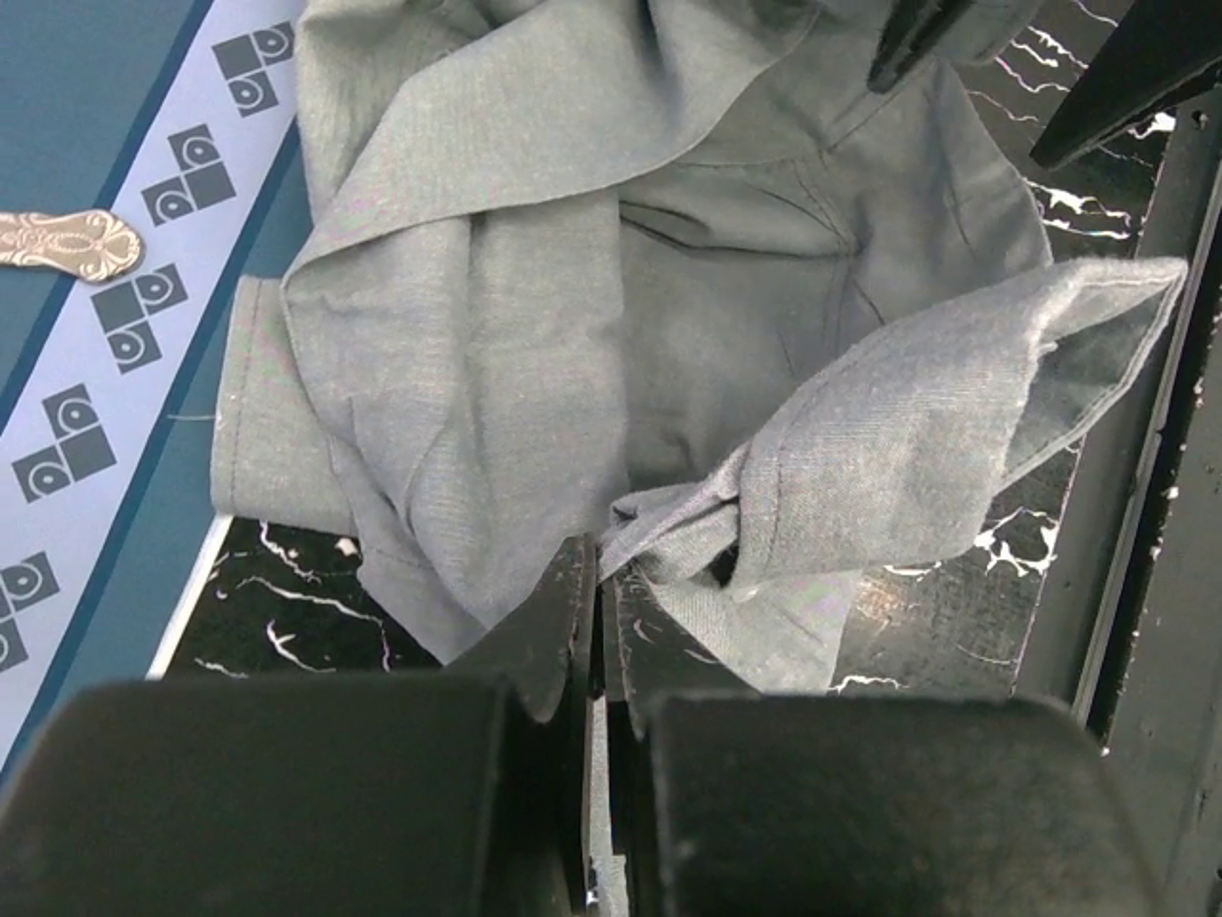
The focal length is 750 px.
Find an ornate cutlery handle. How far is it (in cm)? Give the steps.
Position in the image: (67, 241)
Endpoints: (71, 214), (71, 274)
Apparent size = 274 − 214 = 60 px
True size ≈ 2.1 cm
Distance from the camera = focal length × true size ÷ apparent size = 750 × 2.1 ÷ 60 = 26.2 cm
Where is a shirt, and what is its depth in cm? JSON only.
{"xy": [575, 325], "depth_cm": 24.5}
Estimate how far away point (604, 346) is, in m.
0.246
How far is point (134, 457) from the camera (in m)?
0.254
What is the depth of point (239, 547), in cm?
25.6
